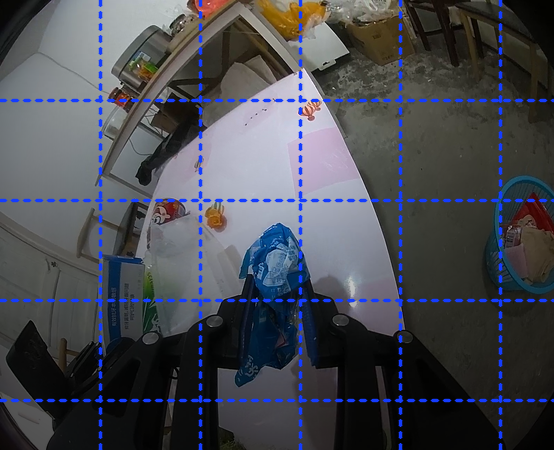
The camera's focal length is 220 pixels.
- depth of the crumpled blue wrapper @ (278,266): 9.9 centimeters
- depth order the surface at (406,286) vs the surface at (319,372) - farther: the surface at (406,286)
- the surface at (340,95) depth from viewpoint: 100.4 centimeters
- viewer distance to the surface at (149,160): 108.1 centimeters
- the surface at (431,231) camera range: 51.6 centimeters
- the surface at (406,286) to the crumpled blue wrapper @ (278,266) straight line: 57.3 centimeters
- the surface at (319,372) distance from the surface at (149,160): 132.9 centimeters
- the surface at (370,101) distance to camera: 85.1 centimeters
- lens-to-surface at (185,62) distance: 53.1 centimeters
